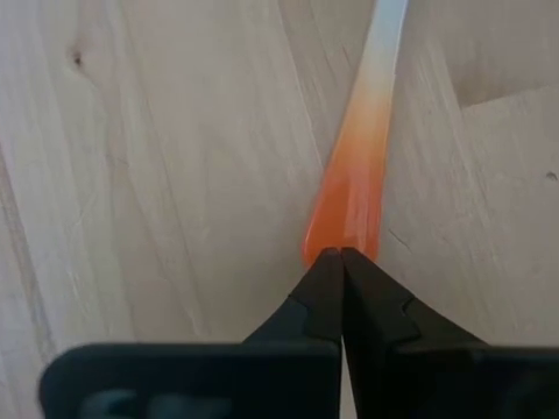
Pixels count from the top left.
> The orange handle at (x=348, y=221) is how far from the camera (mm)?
Close to 108 mm.
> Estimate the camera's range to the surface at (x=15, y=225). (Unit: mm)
Approximately 114 mm.
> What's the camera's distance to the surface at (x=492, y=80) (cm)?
10.4 cm from the camera.
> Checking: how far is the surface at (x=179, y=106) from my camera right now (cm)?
11.1 cm from the camera.
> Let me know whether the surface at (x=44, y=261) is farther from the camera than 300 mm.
No.
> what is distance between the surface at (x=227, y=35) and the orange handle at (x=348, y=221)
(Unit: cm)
They're about 6.4 cm apart.
